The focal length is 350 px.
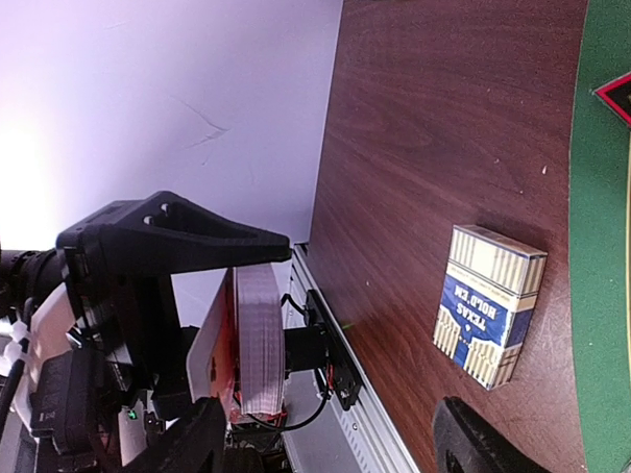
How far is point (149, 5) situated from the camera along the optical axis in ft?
1.278

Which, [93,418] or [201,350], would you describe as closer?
[93,418]

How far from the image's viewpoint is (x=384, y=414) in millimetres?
352

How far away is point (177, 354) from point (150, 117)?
1.362 feet

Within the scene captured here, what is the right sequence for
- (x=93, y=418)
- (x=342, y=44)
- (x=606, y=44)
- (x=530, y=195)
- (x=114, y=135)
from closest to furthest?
1. (x=93, y=418)
2. (x=606, y=44)
3. (x=530, y=195)
4. (x=342, y=44)
5. (x=114, y=135)

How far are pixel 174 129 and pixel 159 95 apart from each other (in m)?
0.059

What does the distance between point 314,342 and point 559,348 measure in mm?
349

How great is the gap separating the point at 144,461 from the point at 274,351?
0.074m

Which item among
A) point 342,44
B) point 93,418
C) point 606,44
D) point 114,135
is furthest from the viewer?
point 114,135

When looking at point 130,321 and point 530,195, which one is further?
point 530,195

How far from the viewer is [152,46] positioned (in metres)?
0.422

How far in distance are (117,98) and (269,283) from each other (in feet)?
1.545

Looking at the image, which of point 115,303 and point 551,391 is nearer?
point 115,303

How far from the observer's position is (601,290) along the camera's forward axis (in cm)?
13.4

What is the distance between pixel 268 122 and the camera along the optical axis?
0.519 m

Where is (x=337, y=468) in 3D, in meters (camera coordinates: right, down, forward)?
(0.033, 0.366, 0.476)

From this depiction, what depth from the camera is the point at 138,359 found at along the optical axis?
151mm

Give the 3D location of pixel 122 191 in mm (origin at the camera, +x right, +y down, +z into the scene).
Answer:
(-312, -72, 512)

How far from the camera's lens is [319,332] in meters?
0.479

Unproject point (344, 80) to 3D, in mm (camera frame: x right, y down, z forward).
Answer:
(37, -202, 428)

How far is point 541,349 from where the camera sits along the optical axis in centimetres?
17.2

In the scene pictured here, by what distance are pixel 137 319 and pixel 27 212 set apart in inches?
20.79

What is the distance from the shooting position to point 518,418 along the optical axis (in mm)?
182
